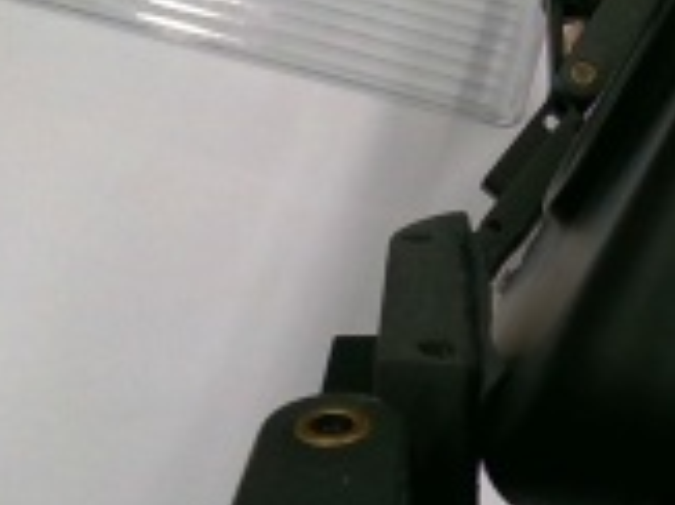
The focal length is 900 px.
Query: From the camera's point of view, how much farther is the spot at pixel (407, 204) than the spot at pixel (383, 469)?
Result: 0.245 m
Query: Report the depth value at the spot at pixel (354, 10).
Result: 0.369 m
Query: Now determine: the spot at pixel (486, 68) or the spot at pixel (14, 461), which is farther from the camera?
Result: the spot at pixel (486, 68)
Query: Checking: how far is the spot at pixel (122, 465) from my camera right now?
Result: 0.260 m
